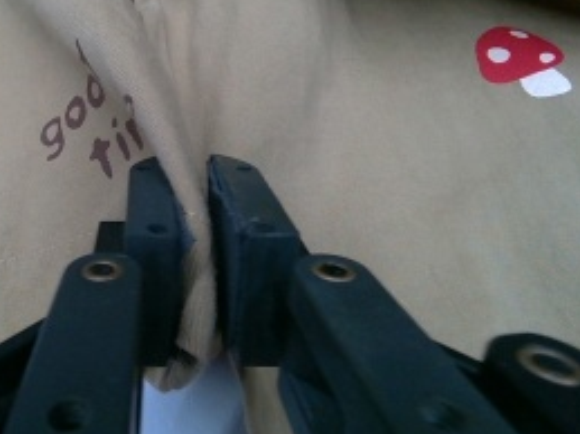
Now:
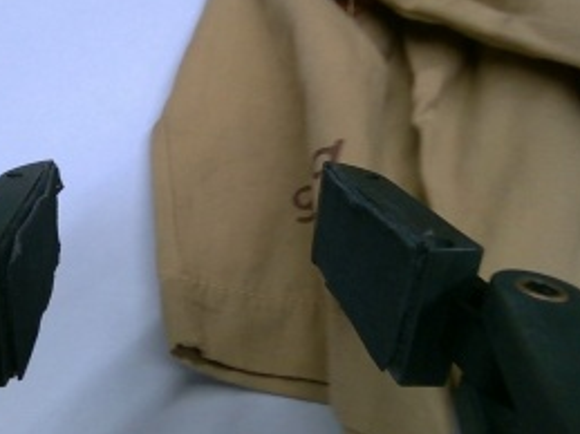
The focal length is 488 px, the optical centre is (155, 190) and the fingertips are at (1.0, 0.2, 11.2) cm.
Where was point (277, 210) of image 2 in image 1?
[27, 156]
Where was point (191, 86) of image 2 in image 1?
out of view
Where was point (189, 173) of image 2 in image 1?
out of view
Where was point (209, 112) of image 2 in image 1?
out of view
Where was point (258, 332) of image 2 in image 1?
[20, 297]
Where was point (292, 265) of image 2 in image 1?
[46, 209]
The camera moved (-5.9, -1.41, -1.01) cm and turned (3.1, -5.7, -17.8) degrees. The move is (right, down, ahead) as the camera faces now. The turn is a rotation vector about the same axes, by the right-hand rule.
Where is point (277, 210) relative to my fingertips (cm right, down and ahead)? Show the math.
Same point in image 1: (27, 156)
Lens distortion: small
Corrected for the turn = (27, 156) rotated by (-3.1, 5.7, 17.8) degrees = (89, 153)
Shift in x = 89 - 277 = -188 px
Pixels from centre = 89 - 155 = -66 px
Depth = (focal length · move right - pixels from centre · move ahead) / shift = (488 · (-5.9) - (-66) · (-1.01)) / (-188) = (-2879.2 - 66.66) / (-188) = -2945.86 / (-188) = 15.7 cm
Right of the camera = (x - centre x) · depth / focal length = (277 - 155) · 15.7 / 488 = 3.9 cm
Down from the camera = (y - centre y) · depth / focal length = (210 - 190) · 15.7 / 488 = 0.6 cm
From the fingertips = (right, down, depth) - fingertips = (3.9, 0.6, 15.7) - (1.0, 0.2, 11.2) = (2.9, 0.4, 4.5) cm
Is that point where the fingertips would close? no
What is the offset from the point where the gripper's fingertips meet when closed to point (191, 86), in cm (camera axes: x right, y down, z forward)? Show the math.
Same point in image 1: out of view, so can't triangulate
Depth ≈ 18.7 cm
Right of the camera = (x - centre x) · depth / focal length = (191 - 155) · 18.7 / 488 = 1.4 cm
Down from the camera = (y - centre y) · depth / focal length = (86 - 190) · 18.7 / 488 = -4.0 cm
From the fingertips = (right, down, depth) - fingertips = (1.4, -4.0, 18.7) - (1.0, 0.2, 11.2) = (0.4, -4.2, 7.5) cm
Is that point where the fingertips would close? no
